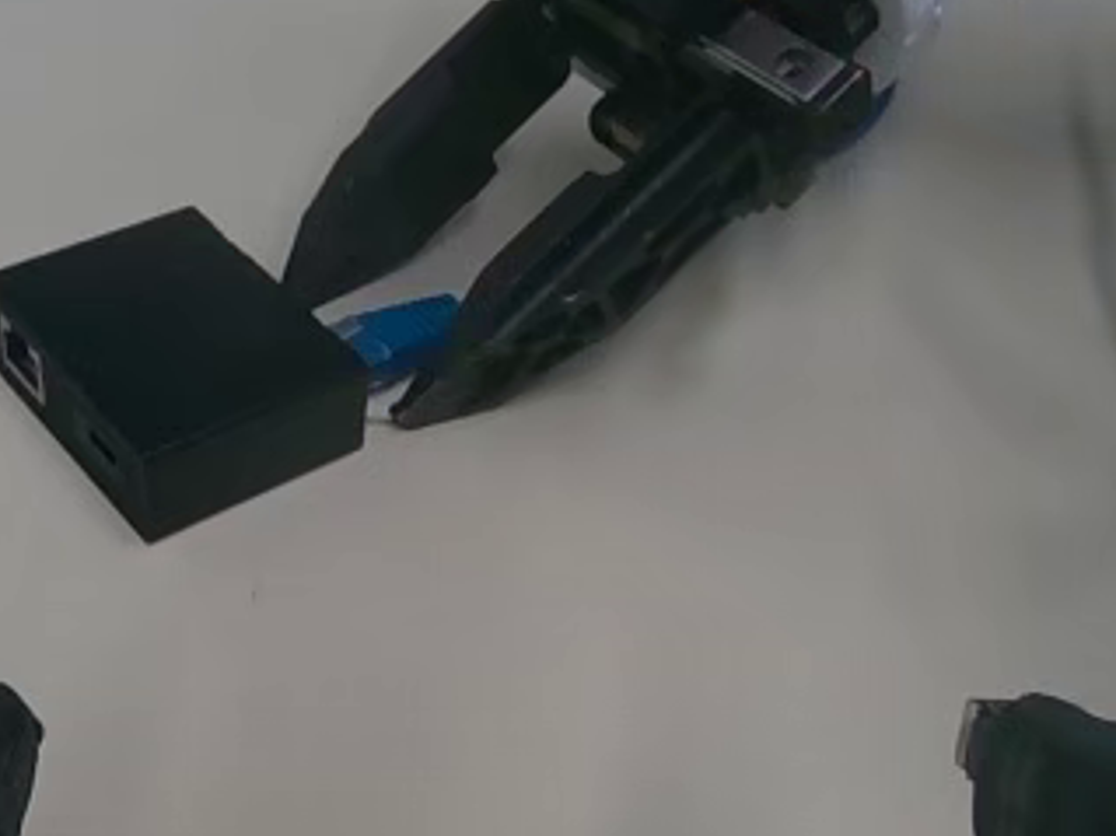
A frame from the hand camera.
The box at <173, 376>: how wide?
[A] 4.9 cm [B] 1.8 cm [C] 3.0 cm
A

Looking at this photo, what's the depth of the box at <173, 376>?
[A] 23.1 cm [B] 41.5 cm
A

